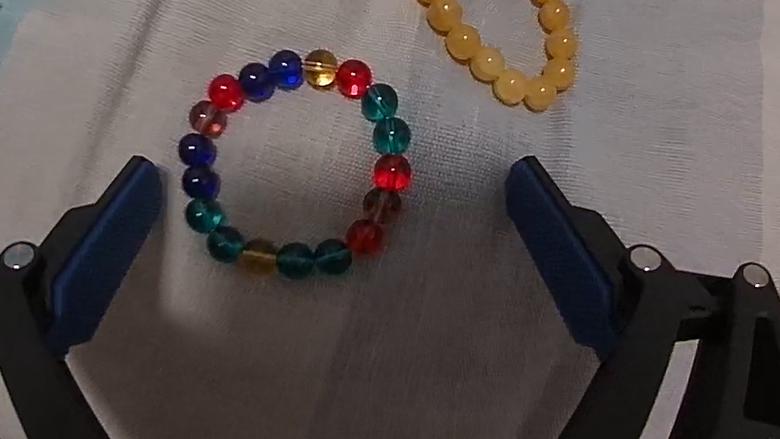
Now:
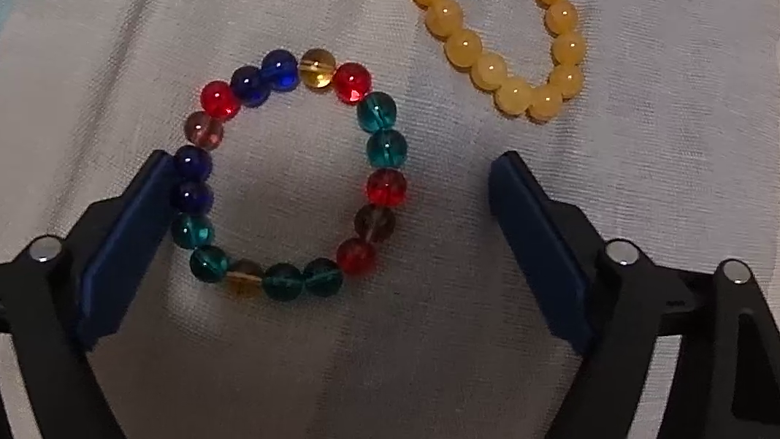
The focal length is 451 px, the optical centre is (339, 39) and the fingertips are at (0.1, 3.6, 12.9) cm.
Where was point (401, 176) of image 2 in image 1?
[405, 162]
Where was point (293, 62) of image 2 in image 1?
[297, 62]
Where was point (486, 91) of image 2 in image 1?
[484, 82]
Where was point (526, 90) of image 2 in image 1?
[522, 81]
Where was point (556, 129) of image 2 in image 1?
[551, 118]
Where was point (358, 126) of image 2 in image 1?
[363, 115]
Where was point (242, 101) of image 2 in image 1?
[247, 95]
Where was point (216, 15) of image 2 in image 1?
[230, 12]
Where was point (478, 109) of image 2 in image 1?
[478, 98]
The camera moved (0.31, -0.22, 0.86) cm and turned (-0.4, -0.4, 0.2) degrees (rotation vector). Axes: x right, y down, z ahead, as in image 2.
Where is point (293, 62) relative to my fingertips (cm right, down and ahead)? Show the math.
In image 1: (297, 62)
Lens distortion: too large to triangulate
Estimated depth: about 11.7 cm
Right of the camera = (x - centre x) * depth / focal length = (293 - 339) * 11.7 / 451 = -1.2 cm
Down from the camera = (y - centre y) * depth / focal length = (62 - 39) * 11.7 / 451 = 0.6 cm
From the fingertips = (right, down, depth) - fingertips = (-1.2, 0.6, 11.7) - (0.1, 3.6, 12.9) = (-1.3, -3.0, -1.2) cm
Between the fingers? no
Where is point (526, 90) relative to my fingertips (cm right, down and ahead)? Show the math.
In image 1: (522, 81)
Lens distortion: small
Corrected for the turn = (522, 81) rotated by (0.4, 0.4, -0.2) degrees = (526, 77)
Shift in y = 77 - 90 = -13 px
Pixels from centre = 77 - 39 = 38 px
Depth = (focal length * move down - pixels from centre * move ahead) / shift = (451 * (-0.22) - 38 * 0.86) / (-13) = (-99.22 - 32.68) / (-13) = -131.9 / (-13) = 10.1 cm
Right of the camera: about 4.5 cm
Down from the camera: about 1.2 cm
From the fingertips = (right, down, depth) - fingertips = (4.5, 1.2, 10.1) - (0.1, 3.6, 12.9) = (4.4, -2.4, -2.8) cm
Between the fingers? no
